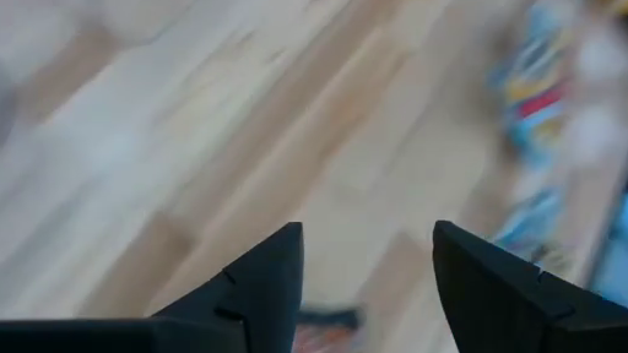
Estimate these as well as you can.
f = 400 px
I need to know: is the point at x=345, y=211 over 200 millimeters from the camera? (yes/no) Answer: Yes.
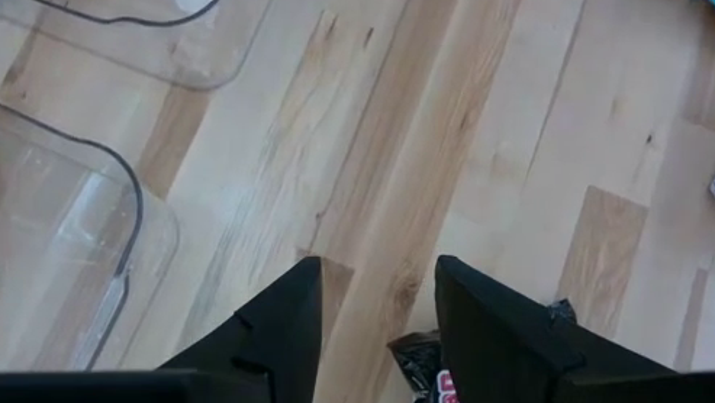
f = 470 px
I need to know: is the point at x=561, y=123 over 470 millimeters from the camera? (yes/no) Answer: No.
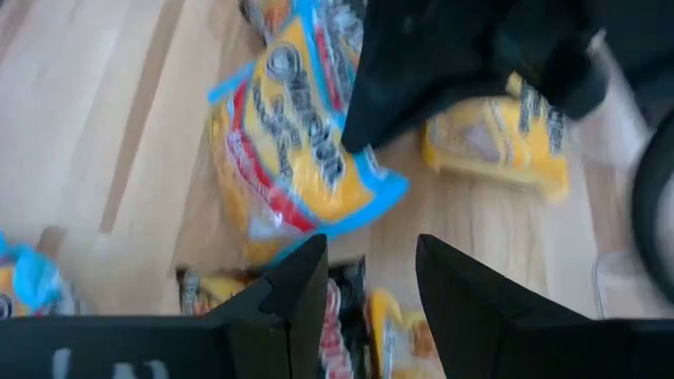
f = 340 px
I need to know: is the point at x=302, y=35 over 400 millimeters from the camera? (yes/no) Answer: No.
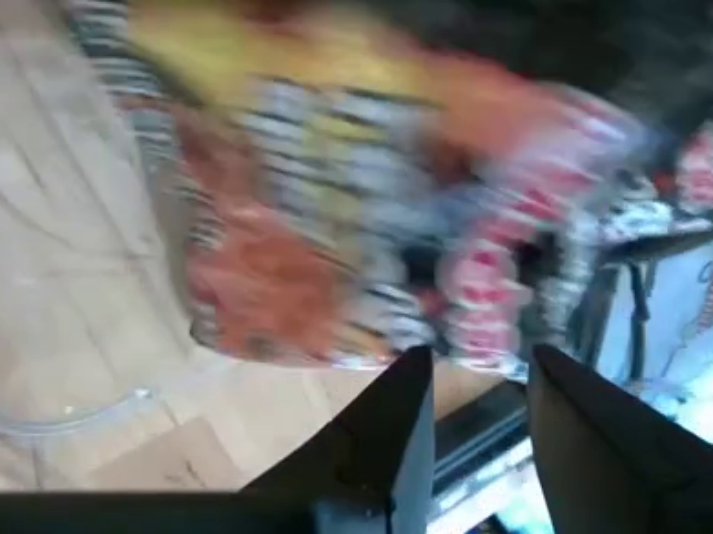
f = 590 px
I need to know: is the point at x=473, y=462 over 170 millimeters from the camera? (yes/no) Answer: Yes.
